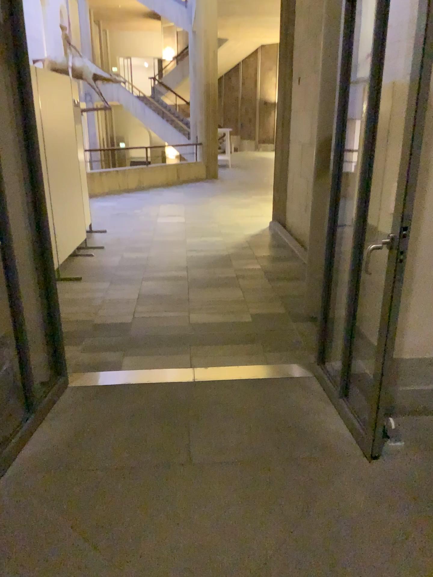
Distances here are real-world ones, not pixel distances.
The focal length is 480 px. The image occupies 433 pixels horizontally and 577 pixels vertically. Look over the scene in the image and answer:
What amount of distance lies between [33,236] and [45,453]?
3.62 ft

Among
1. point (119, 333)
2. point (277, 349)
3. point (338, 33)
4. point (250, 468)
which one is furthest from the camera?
point (119, 333)

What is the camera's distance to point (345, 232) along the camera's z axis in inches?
97.7

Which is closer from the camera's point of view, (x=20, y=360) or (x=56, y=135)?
(x=20, y=360)

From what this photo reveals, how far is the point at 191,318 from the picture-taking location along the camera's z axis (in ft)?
12.6

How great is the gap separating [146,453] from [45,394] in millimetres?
753

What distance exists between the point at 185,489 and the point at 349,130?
180 centimetres

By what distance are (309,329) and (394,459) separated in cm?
144

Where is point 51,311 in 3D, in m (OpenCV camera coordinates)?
(-0.95, 0.17, 2.78)

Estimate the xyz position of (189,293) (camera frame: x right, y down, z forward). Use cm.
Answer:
(-24, 10, 436)

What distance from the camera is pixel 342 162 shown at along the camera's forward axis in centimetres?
239

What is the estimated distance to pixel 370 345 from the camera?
253cm

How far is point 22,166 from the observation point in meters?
2.44

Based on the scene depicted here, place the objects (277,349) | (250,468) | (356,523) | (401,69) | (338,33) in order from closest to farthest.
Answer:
1. (401,69)
2. (356,523)
3. (250,468)
4. (338,33)
5. (277,349)

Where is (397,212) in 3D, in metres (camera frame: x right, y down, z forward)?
(0.71, -0.28, 1.88)

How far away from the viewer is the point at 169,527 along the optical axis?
188cm

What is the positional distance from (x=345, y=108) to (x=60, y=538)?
2.25 metres

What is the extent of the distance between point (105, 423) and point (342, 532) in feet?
4.16

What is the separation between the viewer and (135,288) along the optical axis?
14.7ft

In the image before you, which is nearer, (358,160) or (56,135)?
(358,160)

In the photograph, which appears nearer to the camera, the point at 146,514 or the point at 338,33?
the point at 146,514

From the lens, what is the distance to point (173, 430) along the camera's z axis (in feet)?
8.07

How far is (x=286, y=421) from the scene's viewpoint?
8.29ft
